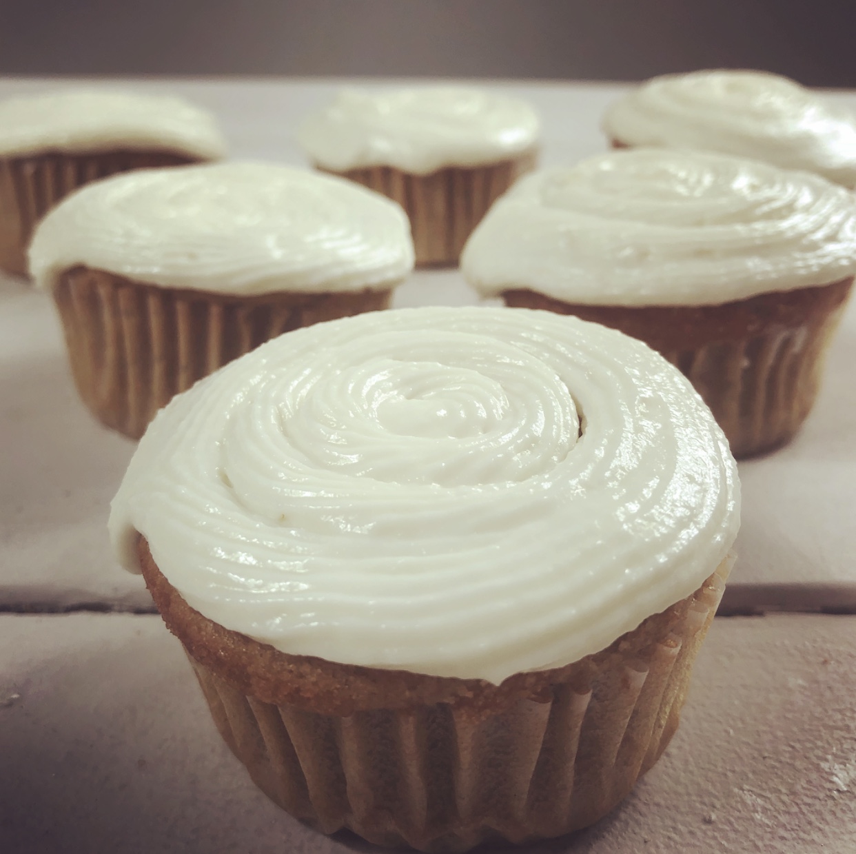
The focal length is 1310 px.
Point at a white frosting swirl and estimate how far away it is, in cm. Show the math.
Position in the image: (435, 490)
Edges: (114, 499), (735, 482)
Size in the image = √((735 − 114)² + (499 − 482)²) = 621 px
Real size ≈ 7.9 cm
Depth = focal length × real size / size in the image = 1310 × 7.9 / 621 = 16.7 cm
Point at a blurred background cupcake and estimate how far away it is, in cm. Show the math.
Position in the image: (205, 271)
Edges: (60, 312), (405, 217)
Size in the image = √((405 − 60)² + (312 − 217)²) = 358 px
Real size ≈ 6.4 cm
Depth = focal length × real size / size in the image = 1310 × 6.4 / 358 = 23.4 cm
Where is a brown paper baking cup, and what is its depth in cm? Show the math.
Position in the image: (171, 336)
Edges: (68, 354), (387, 300)
Size in the image = √((387 − 68)² + (354 − 300)²) = 324 px
Real size ≈ 5.8 cm
Depth = focal length × real size / size in the image = 1310 × 5.8 / 324 = 23.5 cm
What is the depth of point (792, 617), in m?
0.203
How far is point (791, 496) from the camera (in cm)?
22.5
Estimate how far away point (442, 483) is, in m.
0.169
